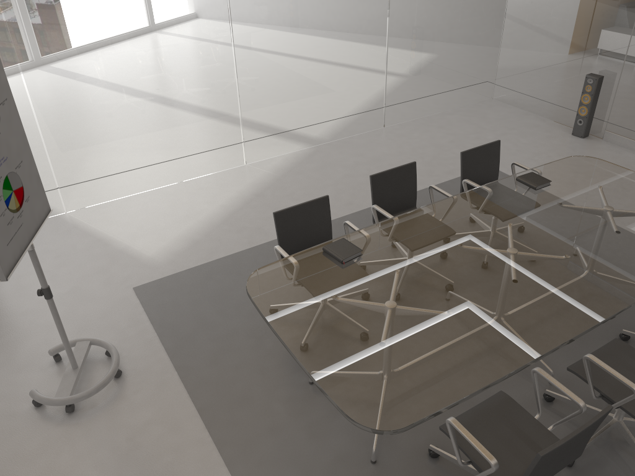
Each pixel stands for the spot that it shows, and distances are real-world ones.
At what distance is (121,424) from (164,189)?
2916 mm

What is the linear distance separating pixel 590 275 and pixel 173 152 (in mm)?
3995

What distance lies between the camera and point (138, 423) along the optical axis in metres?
3.16

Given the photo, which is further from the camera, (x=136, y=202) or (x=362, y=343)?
(x=136, y=202)

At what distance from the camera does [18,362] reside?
11.8ft

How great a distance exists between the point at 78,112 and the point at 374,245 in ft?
10.2

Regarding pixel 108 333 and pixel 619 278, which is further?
pixel 108 333

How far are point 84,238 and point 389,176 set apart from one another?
274 centimetres

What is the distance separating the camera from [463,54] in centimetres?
694

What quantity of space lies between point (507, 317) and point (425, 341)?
0.47 m

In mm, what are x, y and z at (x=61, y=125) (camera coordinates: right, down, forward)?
(-2258, -991, 4842)

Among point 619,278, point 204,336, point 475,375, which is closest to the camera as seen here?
point 475,375

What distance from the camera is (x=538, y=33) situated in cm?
665

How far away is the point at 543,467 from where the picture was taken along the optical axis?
2150mm

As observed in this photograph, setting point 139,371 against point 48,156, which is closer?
point 139,371

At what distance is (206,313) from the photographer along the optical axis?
394 centimetres

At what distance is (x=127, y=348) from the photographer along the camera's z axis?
12.1ft

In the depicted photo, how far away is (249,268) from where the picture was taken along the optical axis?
4.39m

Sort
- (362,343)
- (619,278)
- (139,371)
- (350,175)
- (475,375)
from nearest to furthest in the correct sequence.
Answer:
(475,375)
(362,343)
(619,278)
(139,371)
(350,175)

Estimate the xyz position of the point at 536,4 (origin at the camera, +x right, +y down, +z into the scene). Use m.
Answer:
(2.61, -2.78, 6.56)

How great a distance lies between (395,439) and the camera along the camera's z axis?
9.90 ft

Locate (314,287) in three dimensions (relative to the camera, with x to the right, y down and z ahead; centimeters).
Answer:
(-2, 27, 301)

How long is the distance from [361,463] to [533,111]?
5.63 metres
